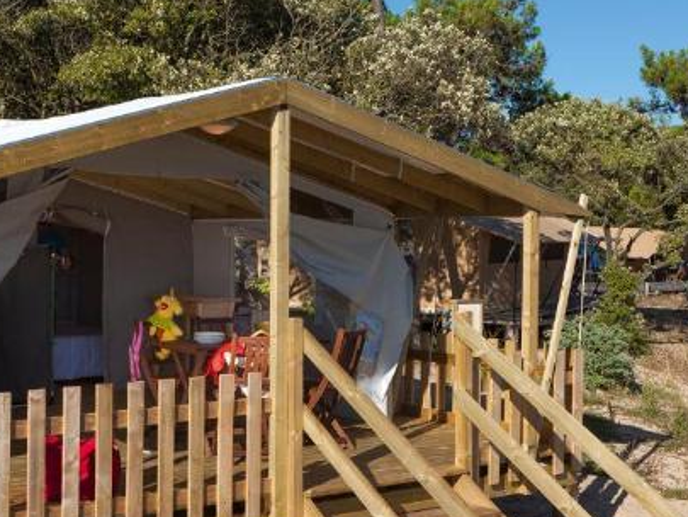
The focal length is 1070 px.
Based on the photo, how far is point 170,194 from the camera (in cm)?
955

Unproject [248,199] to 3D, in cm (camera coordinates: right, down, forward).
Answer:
(-83, -50, 937)

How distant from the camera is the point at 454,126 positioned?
78.2ft

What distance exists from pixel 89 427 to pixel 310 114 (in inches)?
91.0

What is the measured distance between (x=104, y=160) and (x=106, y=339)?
279 centimetres

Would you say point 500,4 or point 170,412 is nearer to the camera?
point 170,412

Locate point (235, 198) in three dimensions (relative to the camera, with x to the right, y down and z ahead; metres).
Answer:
(-0.96, -0.52, 9.43)

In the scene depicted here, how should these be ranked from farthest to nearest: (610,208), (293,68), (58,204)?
(610,208)
(293,68)
(58,204)

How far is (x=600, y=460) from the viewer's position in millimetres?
6628

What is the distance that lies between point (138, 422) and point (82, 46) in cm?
1817

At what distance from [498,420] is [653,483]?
149 inches

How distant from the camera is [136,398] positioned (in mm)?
5869

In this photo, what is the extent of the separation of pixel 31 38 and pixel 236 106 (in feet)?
57.7

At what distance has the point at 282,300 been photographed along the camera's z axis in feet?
21.1

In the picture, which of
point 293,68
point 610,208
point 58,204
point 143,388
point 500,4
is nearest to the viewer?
point 143,388

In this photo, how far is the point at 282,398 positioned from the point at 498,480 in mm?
2096

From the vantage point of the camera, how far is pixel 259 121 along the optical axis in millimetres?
6733

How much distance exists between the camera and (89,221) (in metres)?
9.39

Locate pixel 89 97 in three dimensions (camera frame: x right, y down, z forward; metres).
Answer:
(-4.81, -3.00, 20.30)

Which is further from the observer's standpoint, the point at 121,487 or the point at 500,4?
the point at 500,4

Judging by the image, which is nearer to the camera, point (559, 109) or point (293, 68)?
point (293, 68)

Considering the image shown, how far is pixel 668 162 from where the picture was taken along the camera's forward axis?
87.0 feet

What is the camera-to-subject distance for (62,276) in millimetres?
9582
